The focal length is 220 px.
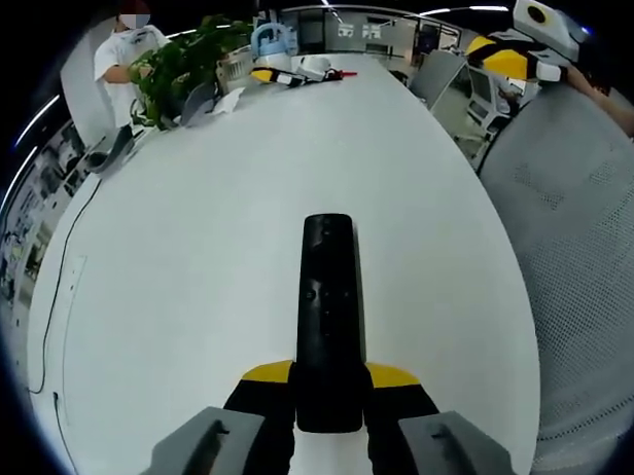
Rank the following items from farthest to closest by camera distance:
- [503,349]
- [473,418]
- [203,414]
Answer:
[503,349], [473,418], [203,414]

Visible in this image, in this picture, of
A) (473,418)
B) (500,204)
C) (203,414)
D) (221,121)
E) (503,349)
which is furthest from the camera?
(221,121)

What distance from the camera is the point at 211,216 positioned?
0.657 feet

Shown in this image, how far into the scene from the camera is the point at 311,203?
0.198m

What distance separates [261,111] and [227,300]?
0.363m

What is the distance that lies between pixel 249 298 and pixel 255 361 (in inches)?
1.78

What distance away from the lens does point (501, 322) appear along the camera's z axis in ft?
0.376

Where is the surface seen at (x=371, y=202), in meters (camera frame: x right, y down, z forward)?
(0.049, -0.033, 0.193)

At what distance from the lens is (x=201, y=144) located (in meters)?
0.310

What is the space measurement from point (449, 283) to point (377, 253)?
6.2 cm

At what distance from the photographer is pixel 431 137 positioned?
0.273 m

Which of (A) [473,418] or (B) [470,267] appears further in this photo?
(B) [470,267]

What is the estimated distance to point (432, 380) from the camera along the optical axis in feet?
0.332

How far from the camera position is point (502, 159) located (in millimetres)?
179

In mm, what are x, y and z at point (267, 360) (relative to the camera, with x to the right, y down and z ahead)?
(-33, 77, 121)

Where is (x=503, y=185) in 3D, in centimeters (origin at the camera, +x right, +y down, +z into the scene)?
(21.4, -6.8, 17.9)

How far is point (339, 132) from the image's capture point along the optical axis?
0.280 meters

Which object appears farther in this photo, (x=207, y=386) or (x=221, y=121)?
(x=221, y=121)

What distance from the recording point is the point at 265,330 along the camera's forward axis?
13.3 centimetres

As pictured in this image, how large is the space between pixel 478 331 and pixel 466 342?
1.4cm

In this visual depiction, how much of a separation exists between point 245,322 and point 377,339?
0.090 meters

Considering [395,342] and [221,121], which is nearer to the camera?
[395,342]

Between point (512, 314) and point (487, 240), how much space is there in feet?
0.246
